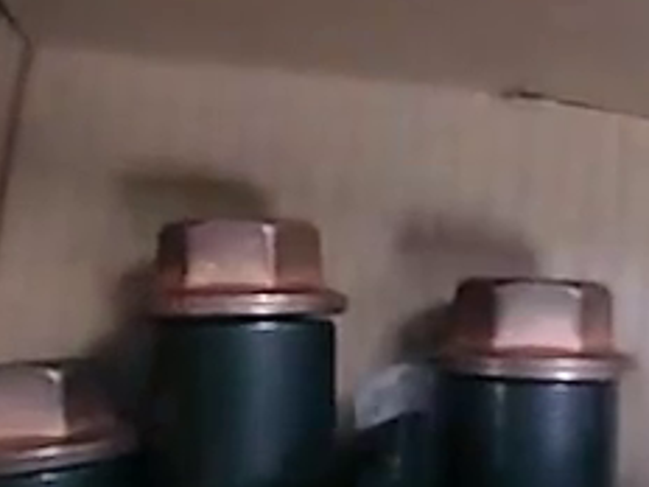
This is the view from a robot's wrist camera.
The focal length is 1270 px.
Horizontally, relative to the copper bolt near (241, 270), is the cardboard box near (85, 12) left or right in the picture?
left
With respect to the cardboard box near (85, 12), does the copper bolt appear down or up in the frame?
down
